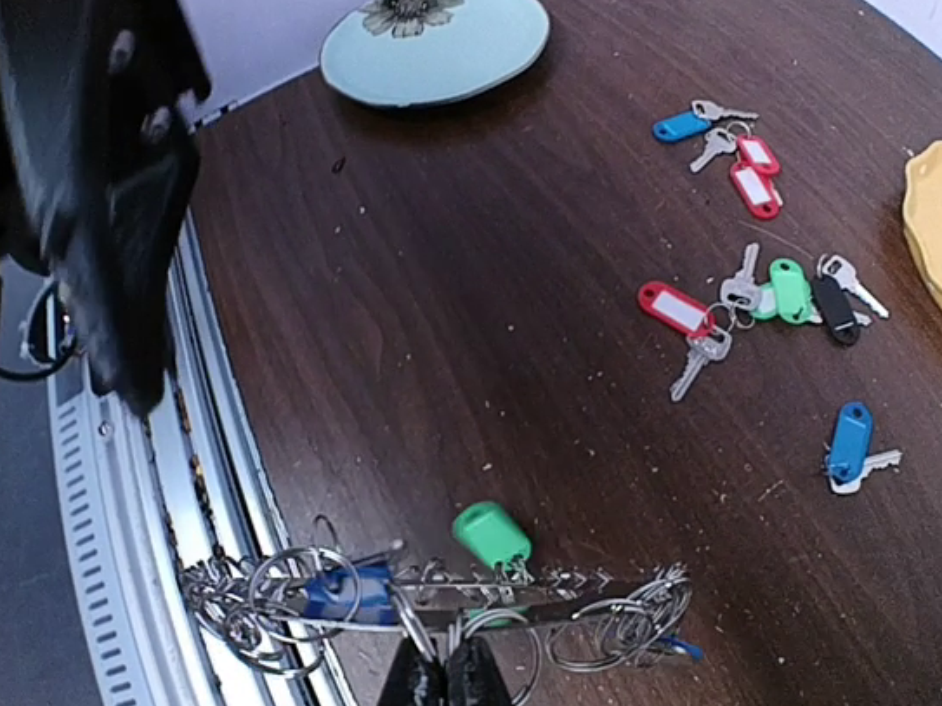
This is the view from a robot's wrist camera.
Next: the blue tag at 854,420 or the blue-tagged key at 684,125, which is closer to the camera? Pretty sure it's the blue tag.
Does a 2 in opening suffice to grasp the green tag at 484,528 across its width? Yes.
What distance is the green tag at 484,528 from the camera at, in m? Depth: 0.277 m.
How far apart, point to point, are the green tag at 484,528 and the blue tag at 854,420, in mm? Just about 215 mm.
